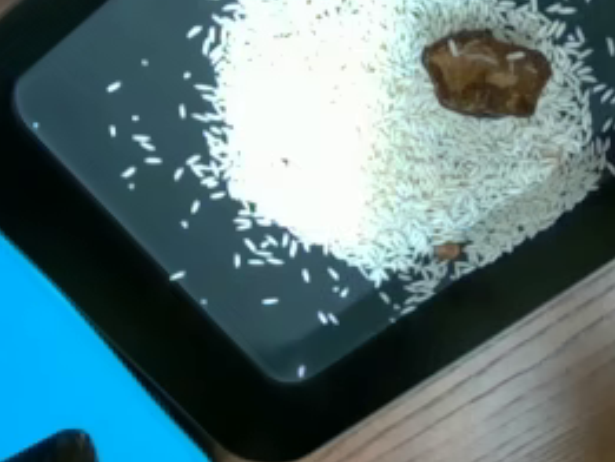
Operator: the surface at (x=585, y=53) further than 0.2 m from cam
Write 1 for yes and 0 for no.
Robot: 1
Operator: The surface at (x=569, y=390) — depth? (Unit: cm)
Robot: 32.5 cm
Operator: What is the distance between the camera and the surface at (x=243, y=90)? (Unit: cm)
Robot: 29.5 cm
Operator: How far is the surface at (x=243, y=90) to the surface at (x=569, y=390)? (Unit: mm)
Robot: 187 mm
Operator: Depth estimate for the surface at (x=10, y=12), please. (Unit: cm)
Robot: 26.0 cm
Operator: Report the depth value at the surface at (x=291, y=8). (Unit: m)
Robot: 0.280 m
